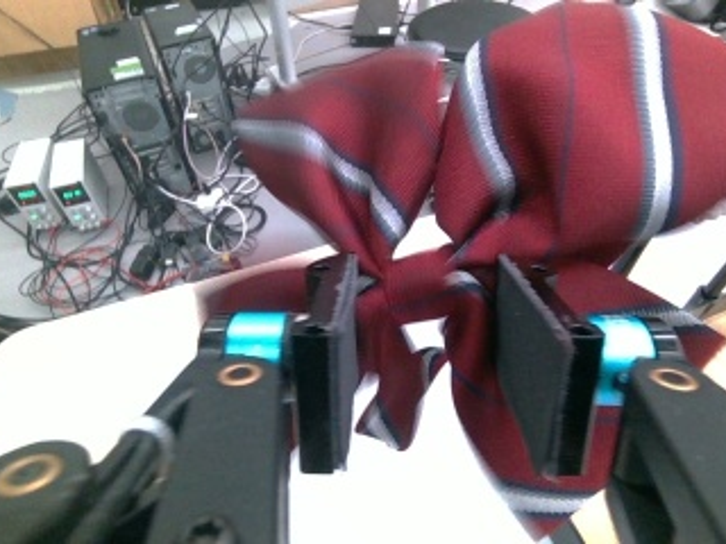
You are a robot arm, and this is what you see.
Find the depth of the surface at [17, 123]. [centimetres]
171.9 centimetres

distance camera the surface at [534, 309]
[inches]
3.1 inches

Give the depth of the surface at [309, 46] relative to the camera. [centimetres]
206.0 centimetres

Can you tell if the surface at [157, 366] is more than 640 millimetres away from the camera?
no

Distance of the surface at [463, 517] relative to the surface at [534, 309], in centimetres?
18.3 centimetres

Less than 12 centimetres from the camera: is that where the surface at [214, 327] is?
yes

